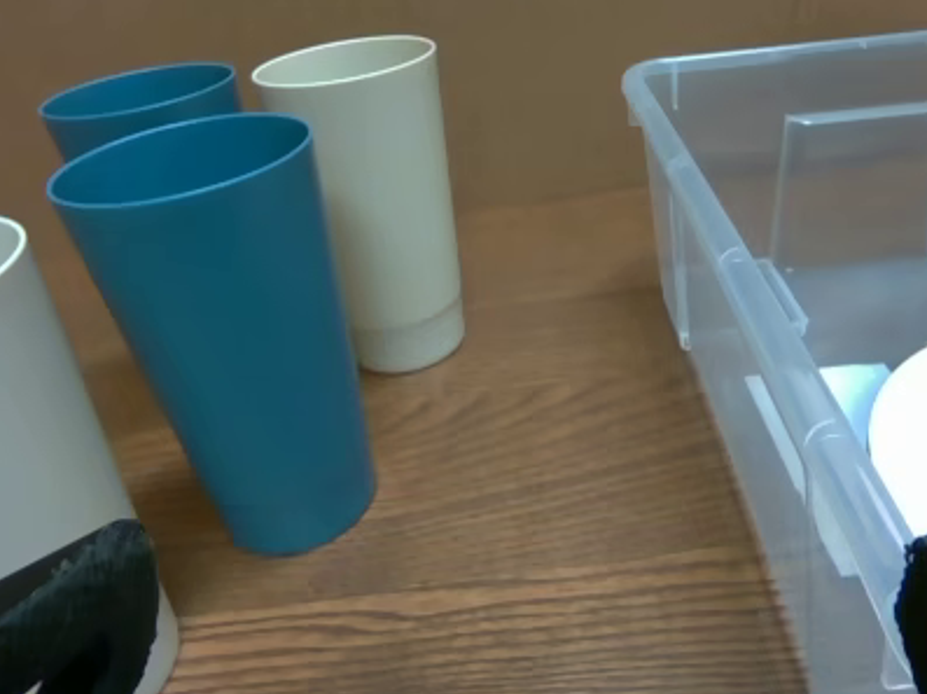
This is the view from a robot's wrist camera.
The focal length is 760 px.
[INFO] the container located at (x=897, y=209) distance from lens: 0.464m
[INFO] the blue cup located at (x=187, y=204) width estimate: 0.073m
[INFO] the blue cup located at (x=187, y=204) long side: 0.178m
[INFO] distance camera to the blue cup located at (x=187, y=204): 0.231m
